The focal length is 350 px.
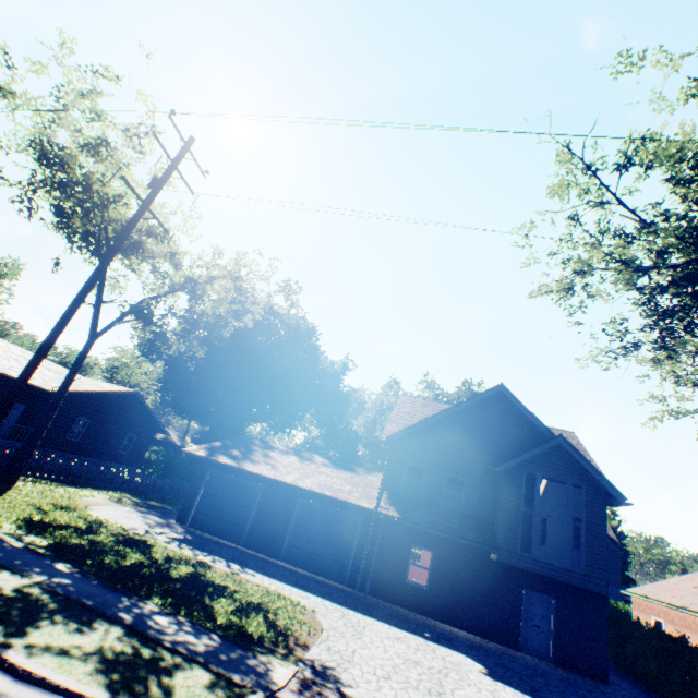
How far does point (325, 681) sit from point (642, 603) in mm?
24288

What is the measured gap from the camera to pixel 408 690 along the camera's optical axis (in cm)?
788

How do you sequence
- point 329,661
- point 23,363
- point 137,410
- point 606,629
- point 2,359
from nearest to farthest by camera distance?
point 329,661 → point 606,629 → point 2,359 → point 23,363 → point 137,410

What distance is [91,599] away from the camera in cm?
729

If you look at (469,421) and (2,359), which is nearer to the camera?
(469,421)

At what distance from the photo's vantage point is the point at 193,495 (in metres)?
19.0

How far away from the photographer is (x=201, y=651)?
6605 mm

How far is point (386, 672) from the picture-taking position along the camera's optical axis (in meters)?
8.48

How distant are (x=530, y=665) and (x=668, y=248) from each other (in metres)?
15.9

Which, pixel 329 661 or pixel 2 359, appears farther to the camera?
pixel 2 359

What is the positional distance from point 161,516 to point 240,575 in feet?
28.8

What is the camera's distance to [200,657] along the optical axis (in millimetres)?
6414

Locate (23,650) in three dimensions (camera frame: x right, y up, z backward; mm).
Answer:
(-4792, -4438, -5137)

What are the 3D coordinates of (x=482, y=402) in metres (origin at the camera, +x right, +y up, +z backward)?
(7.22, -2.92, -18.86)

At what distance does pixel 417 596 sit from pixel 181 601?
11.0 metres

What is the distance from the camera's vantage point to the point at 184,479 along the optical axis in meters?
39.2

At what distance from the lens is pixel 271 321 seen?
48.9 m

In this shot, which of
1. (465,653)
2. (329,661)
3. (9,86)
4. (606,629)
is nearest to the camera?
(329,661)

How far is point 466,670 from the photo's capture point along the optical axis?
10289mm

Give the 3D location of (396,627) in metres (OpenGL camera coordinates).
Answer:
(1.67, -9.79, -12.27)

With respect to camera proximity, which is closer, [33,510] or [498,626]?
[33,510]

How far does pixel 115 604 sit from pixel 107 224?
56.7 ft

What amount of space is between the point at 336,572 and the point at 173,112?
62.3 ft
